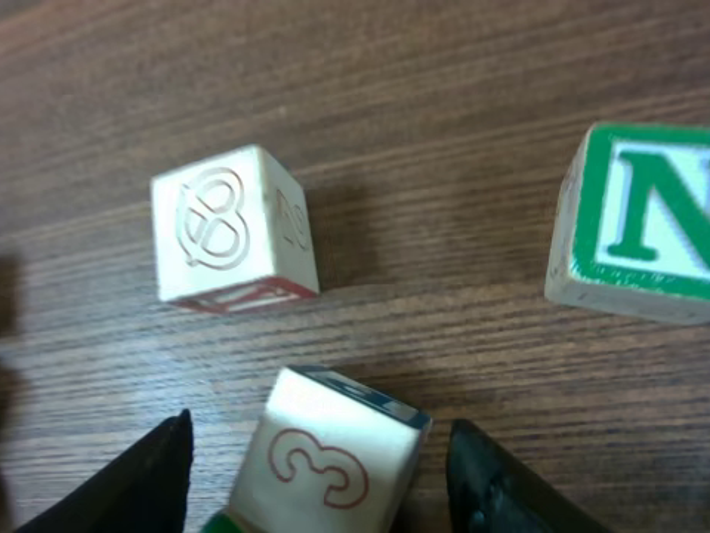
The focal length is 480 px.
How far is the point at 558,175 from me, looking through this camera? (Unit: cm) Somewhere near 12.1 centimetres.
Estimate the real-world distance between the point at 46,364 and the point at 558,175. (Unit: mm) 161 millimetres
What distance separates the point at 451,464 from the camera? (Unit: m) It's 0.092 metres away.
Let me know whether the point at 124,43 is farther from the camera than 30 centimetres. No.
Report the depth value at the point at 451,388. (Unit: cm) It's roughly 11.7 centimetres from the lens.
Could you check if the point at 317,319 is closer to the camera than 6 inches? Yes.
